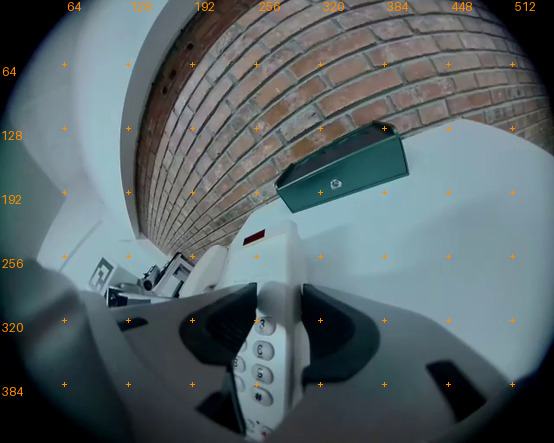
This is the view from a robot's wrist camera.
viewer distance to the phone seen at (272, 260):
12cm
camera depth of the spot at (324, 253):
18cm
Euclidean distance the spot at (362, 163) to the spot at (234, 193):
47cm
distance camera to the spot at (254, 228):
41cm
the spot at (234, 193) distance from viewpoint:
52cm
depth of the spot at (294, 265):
11cm
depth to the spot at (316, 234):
21cm
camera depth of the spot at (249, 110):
30cm
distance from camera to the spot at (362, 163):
18cm
